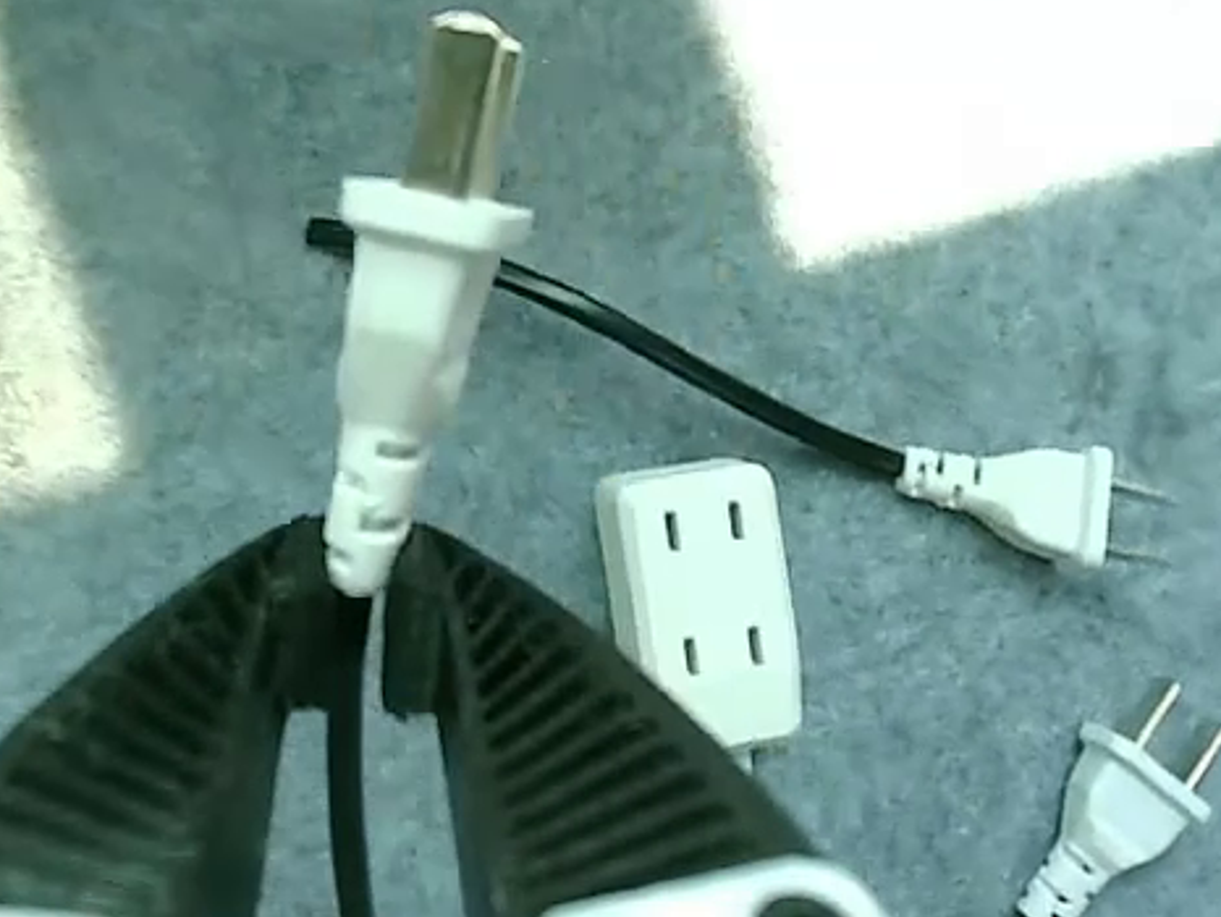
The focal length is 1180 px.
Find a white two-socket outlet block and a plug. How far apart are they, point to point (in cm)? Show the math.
White two-socket outlet block: pixel (693, 535), depth ≈ 21.2 cm
Plug: pixel (1130, 805), depth ≈ 23.0 cm
Gap across the image ≈ 10.4 cm
Depth gap = 23.0 - 21.2 = 1.8 cm
Total distance = √(gap across the image² + depth gap²) = √(10.4² + 1.8²) = 10.6 cm
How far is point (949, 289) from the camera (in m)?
0.244
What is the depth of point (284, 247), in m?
0.228
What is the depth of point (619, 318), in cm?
22.1
